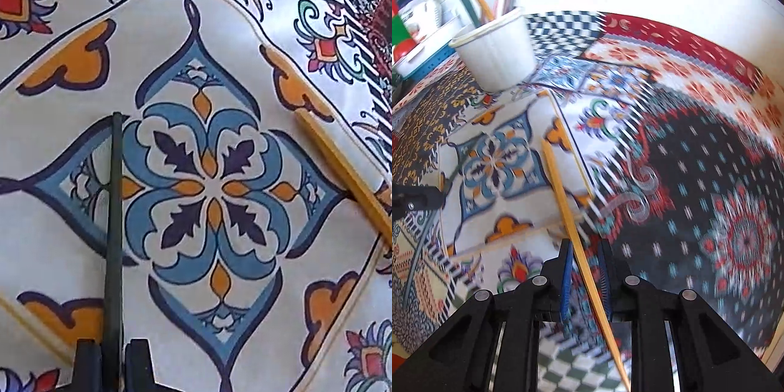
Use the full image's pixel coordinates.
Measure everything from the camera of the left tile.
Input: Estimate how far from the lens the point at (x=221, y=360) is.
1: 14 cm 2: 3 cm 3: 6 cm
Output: 1
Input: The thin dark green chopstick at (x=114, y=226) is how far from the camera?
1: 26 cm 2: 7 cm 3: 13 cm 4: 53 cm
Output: 3
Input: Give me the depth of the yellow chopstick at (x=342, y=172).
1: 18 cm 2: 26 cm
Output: 1
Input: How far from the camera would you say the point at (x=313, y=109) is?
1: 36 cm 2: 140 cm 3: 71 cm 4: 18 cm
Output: 4
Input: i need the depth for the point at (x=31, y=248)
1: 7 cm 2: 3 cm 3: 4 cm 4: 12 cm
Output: 4
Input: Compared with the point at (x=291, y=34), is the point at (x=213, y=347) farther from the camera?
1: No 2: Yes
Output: 1
